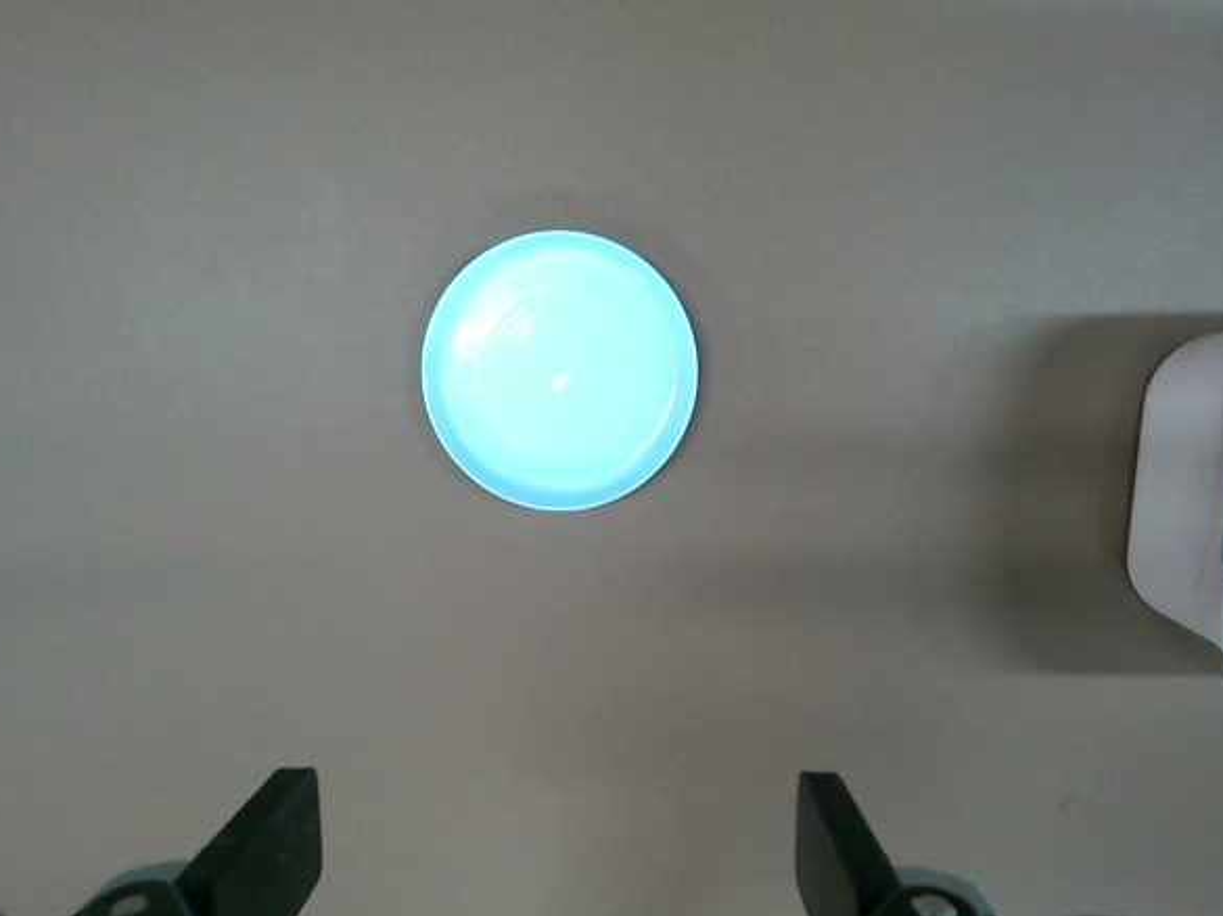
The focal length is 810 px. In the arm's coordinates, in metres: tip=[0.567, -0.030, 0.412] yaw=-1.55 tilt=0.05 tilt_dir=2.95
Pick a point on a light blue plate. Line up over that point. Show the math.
Light blue plate: pixel (557, 364)
Spot straight below the gripper: (600, 519)
Gap right in the image ≈ -0.028 m
Gap up in the image ≈ 0.109 m
Image right, in the arm's axes = (cos(yaw), sin(yaw)) = (cos(-1.55), sin(-1.55)) = (0.021, -1.000)
Image up, in the arm's axes = (-sin(yaw), cos(yaw)) = (1.000, 0.021)
Move = gap right · image right + gap up · image up = -0.028 · (0.021, -1.000) + 0.109 · (1.000, 0.021) = (0.108, 0.030) m
New position = tip + move = (0.567, -0.030) + (0.108, 0.030) = (0.675, 0.000) m
Distance to move = √(0.108² + 0.030²) = 0.112 m
Lined up before moving (within 0.02 m)? 0.112 ≥ 0.02, so no
